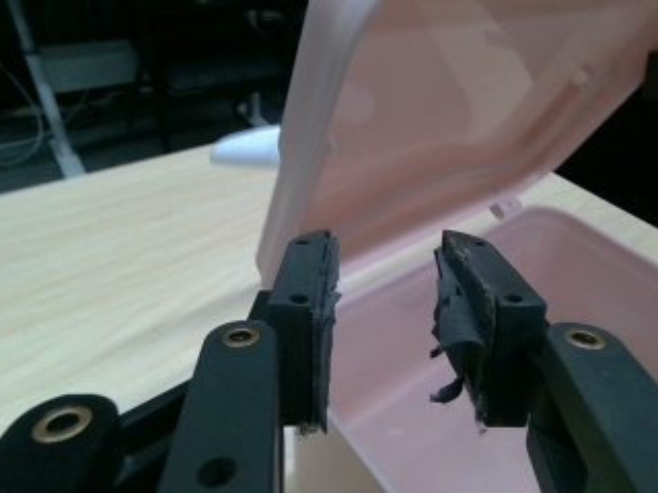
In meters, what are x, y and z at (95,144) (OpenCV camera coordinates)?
(-0.888, -0.388, 1.738)

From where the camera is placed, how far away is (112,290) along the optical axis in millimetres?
380

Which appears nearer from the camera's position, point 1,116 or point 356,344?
point 356,344

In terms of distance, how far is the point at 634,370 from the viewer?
2.37 inches

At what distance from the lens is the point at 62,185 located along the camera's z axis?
1.610 feet

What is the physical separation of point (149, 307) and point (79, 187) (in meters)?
0.203

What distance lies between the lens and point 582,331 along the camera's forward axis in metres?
0.069

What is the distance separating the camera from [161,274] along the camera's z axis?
0.399 meters

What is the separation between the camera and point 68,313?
36.0 cm

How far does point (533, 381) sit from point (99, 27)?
1901 mm

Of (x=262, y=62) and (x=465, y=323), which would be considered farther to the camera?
(x=262, y=62)

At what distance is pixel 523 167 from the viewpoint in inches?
11.00

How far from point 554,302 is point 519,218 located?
0.244 ft

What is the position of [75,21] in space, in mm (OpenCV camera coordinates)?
(-851, -756, 1529)

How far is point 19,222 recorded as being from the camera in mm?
439

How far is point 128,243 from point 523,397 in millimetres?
417

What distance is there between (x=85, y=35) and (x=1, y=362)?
1602 mm

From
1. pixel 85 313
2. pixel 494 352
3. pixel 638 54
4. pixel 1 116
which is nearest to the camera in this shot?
pixel 494 352

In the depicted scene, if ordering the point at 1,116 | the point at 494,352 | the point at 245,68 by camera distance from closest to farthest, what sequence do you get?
the point at 494,352
the point at 245,68
the point at 1,116

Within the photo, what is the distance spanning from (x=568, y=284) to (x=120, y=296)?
0.346 metres

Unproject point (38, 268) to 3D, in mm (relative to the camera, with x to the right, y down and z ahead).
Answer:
(-251, 19, 396)

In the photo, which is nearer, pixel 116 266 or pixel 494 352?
pixel 494 352

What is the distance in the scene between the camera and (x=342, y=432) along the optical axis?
6.55 inches
